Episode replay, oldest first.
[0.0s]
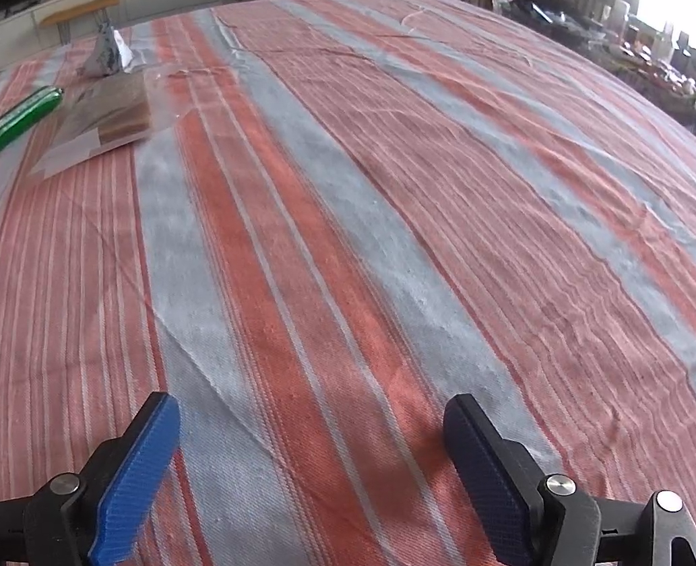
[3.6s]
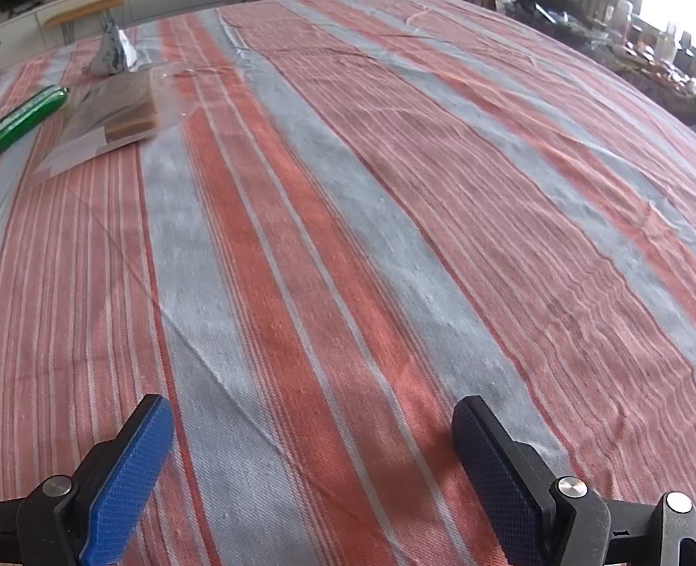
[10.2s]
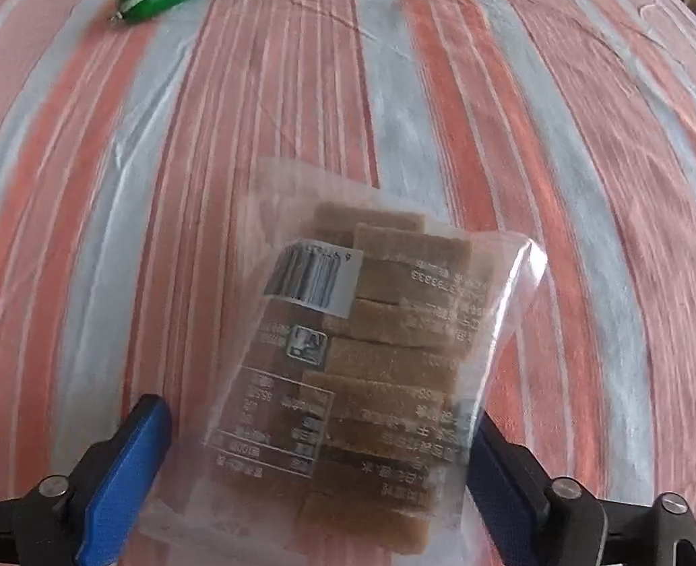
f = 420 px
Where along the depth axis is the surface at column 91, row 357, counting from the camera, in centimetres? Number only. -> 11.4
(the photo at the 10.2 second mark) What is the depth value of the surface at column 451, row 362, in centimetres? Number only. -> 10.5
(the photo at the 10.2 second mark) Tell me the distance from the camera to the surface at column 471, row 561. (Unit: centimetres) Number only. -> 10.1
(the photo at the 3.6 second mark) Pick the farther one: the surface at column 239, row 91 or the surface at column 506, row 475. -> surface at column 239, row 91
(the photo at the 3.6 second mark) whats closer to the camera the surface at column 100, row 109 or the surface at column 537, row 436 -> surface at column 537, row 436
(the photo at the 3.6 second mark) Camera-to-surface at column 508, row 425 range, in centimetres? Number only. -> 11.7
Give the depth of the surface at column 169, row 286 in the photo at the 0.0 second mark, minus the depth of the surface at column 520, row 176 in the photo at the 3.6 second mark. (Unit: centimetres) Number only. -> -5.9
